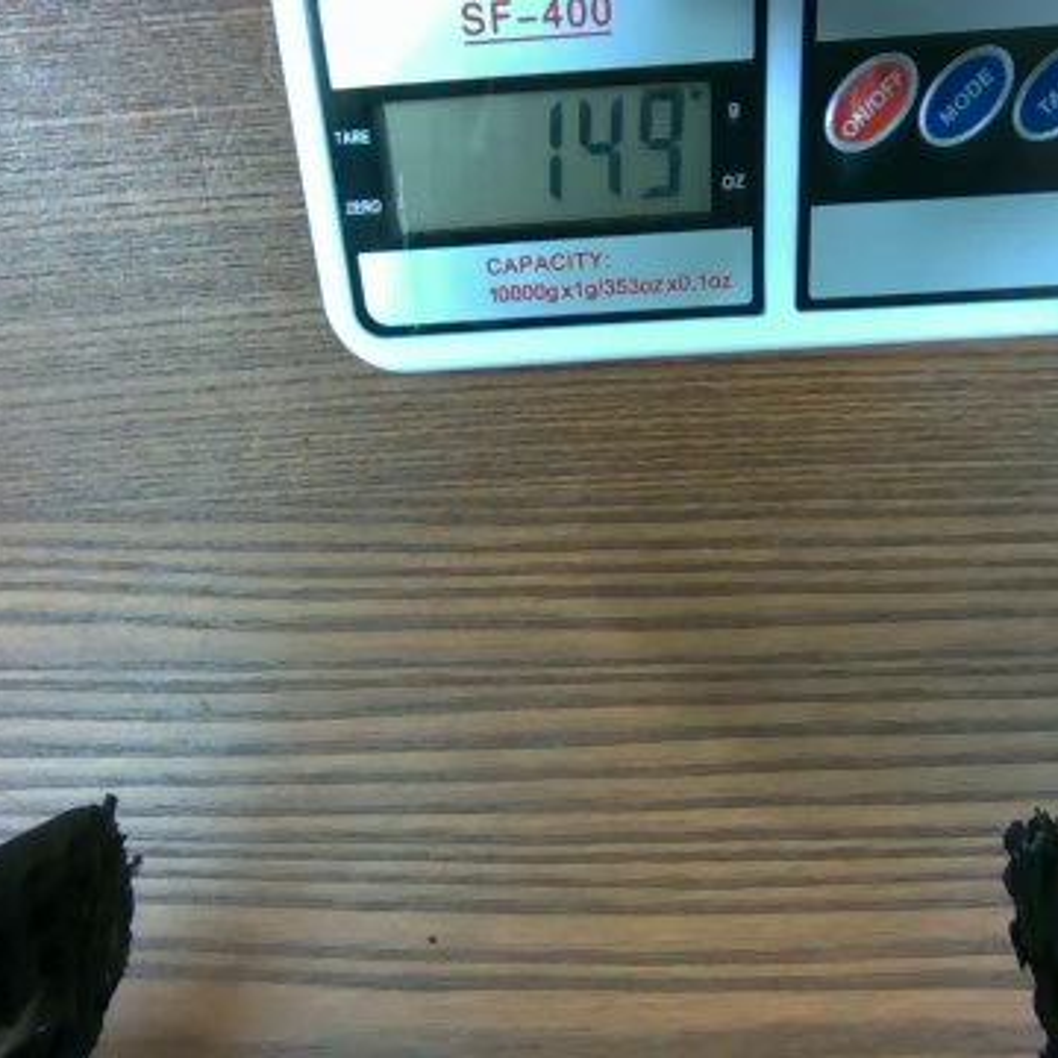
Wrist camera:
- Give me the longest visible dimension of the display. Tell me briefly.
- Looks like 5.0 cm.
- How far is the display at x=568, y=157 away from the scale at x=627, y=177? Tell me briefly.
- They're about 1.0 cm apart.
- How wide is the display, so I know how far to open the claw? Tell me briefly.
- I'd estimate 2.0 cm.
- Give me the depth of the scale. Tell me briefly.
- Looks like 15.1 cm.
